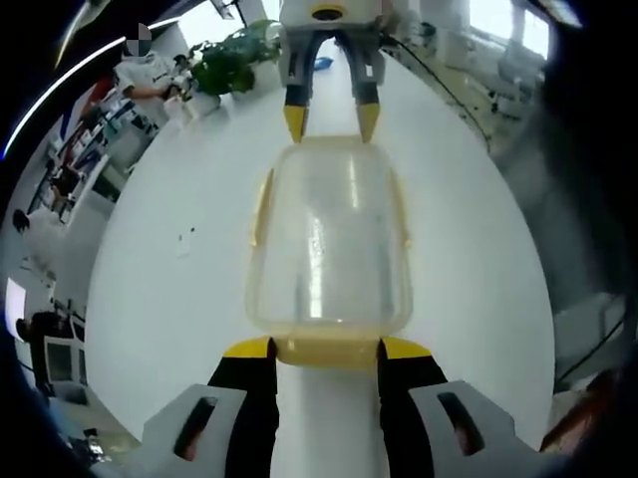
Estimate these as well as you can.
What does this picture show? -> It shows a wide-angle view of two yellow-tipped grippers at opposite ends of a clear plastic container on a white table in a busy indoor workspace.
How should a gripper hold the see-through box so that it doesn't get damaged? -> Gently, without squeezing hard.
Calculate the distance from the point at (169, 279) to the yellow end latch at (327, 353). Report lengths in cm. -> about 34.4 centimeters
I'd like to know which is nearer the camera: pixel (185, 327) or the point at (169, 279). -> pixel (185, 327)
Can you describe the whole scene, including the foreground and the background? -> A clear plastic container with yellowish latches sits on a white tabletop, with yellow-tipped gripper fingers at its near end and another yellow-tipped gripper at its far end. Leafy green plants stand at the back of the table. People and cluttered work areas are visible in the room behind, curved by the wide-angle lens.
